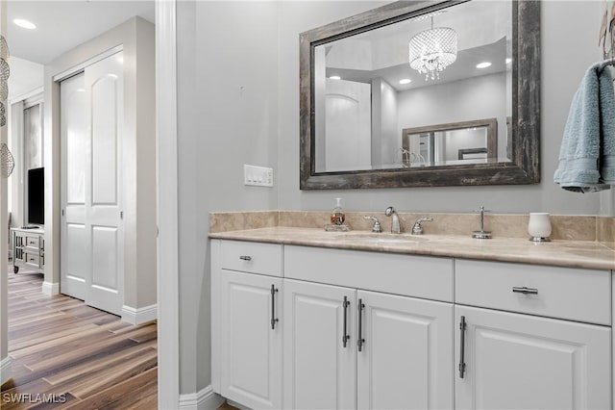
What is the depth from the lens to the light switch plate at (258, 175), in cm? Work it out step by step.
Edges: (243, 175), (273, 175)
Real size across the view: about 17.0 cm
Size in the image = 273 - 243 = 30 px
Focal length: about 350 px
Distance from the camera = focal length * real size / size in the image = 350 * 17.0 / 30 = 198.3 cm
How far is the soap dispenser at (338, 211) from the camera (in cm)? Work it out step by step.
Edges: (337, 197), (337, 225)
Real size across the view: about 15.1 cm
Size in the image = 225 - 197 = 28 px
Distance from the camera = focal length * real size / size in the image = 350 * 15.1 / 28 = 188.8 cm
